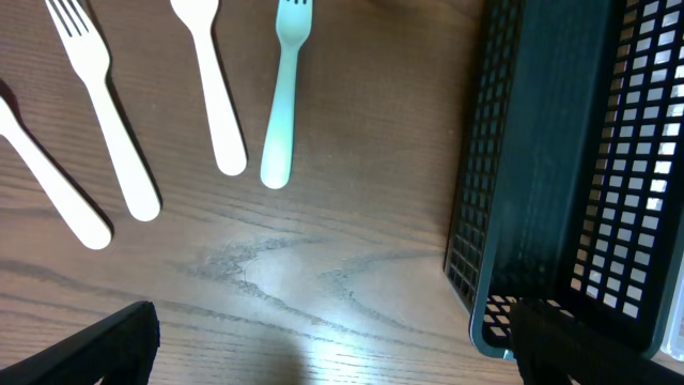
To center the fork located at 81,39 on the gripper's axis, what sideways and vertical motion is required? Round it.

Left by 19 cm / up by 6 cm.

Is the gripper currently to the right of the white spoon located at 83,220, so that it must move left?

Yes.

if the hand moves 8 cm straight ahead, does it still fall short of the white spoon located at 83,220

Yes.

What forward distance along the gripper's pointing direction separates the fingertips from the fork located at 81,39? Round it.

19 cm.

does the gripper need to shift left to line up with the black basket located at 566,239

No.

